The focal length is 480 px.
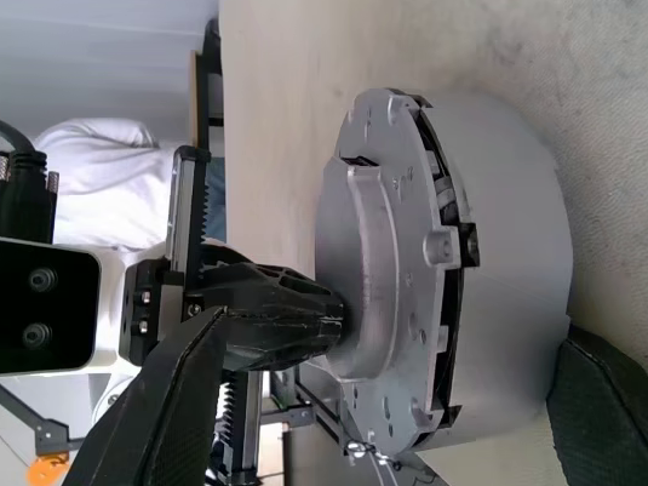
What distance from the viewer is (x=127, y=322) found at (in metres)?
0.15

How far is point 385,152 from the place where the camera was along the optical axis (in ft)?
0.33

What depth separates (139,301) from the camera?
0.14 m

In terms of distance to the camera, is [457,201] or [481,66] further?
[481,66]

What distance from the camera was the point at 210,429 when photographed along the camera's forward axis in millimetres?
81

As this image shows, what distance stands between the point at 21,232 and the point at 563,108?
0.15 meters

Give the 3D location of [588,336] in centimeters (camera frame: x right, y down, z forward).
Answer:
(4.6, 1.6, 8.3)

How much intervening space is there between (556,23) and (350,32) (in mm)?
124

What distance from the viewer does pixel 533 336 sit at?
0.274 feet

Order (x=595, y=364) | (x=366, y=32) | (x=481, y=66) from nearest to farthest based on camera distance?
(x=595, y=364) < (x=481, y=66) < (x=366, y=32)

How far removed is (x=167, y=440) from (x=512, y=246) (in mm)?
62

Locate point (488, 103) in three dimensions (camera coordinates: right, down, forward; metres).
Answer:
(0.034, -0.028, 0.098)

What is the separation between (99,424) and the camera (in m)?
0.07

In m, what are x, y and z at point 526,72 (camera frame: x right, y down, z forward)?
(0.045, -0.038, 0.107)

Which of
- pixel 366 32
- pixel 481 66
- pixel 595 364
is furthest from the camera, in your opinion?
pixel 366 32

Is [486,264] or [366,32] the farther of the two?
[366,32]

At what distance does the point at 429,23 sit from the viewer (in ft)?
0.48

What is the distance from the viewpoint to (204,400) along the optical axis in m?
0.08

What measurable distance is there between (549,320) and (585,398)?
14mm

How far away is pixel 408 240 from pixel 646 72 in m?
0.05

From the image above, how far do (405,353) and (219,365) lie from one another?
3.6 centimetres

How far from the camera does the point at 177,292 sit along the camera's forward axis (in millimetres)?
145

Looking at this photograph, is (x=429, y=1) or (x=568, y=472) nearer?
(x=568, y=472)
